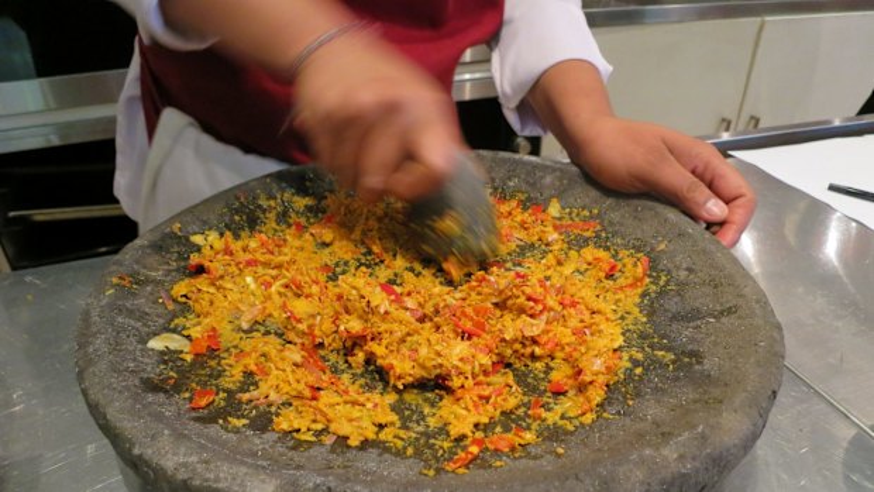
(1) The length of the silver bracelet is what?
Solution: 60 millimeters
